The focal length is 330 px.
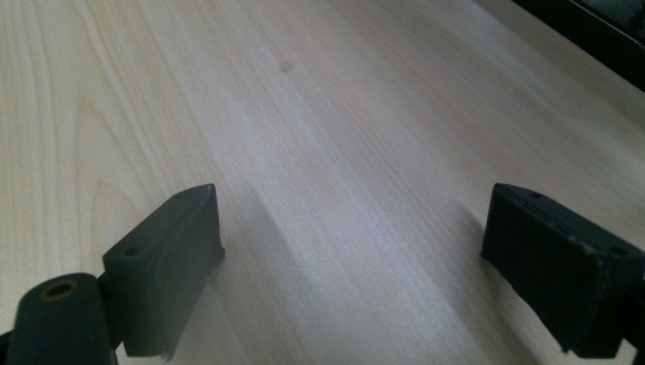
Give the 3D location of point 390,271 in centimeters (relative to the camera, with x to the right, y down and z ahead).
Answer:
(2.0, 2.7, 9.8)

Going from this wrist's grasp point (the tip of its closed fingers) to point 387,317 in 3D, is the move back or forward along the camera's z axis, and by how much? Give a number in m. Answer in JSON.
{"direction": "back", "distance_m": 0.020}

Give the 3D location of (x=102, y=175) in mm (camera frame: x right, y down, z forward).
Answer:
(-77, -2, 116)

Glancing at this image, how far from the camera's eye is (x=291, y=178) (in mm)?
114

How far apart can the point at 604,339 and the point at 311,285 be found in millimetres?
66

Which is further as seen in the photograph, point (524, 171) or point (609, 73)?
point (609, 73)

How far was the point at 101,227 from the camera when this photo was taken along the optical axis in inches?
4.19

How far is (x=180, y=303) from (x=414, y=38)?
0.454ft

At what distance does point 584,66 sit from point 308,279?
0.467 ft

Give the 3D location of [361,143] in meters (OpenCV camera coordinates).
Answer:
(0.014, -0.014, 0.120)

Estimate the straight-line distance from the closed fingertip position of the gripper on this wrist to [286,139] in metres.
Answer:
0.033

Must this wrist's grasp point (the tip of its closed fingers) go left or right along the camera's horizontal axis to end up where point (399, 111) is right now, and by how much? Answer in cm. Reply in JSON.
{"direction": "right", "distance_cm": 2.1}

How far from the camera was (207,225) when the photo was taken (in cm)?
8.1

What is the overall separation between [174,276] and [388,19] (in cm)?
14.4

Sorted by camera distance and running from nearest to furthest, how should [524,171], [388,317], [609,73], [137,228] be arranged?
[137,228] → [388,317] → [524,171] → [609,73]

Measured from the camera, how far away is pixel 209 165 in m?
0.117

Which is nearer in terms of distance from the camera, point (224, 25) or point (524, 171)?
point (524, 171)

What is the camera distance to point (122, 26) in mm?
156

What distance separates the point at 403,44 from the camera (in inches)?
5.71

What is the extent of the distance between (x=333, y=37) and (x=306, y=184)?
7.6 cm

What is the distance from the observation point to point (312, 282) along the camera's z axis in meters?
0.097

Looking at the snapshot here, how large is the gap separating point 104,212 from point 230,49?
0.084 meters

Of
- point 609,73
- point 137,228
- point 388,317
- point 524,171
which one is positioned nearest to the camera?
point 137,228

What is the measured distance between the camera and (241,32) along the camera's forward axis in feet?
0.497

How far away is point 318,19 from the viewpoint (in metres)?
0.155

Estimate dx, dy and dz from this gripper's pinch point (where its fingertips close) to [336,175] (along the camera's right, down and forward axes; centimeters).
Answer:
(-0.4, -0.9, 0.2)

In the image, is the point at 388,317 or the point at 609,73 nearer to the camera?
the point at 388,317
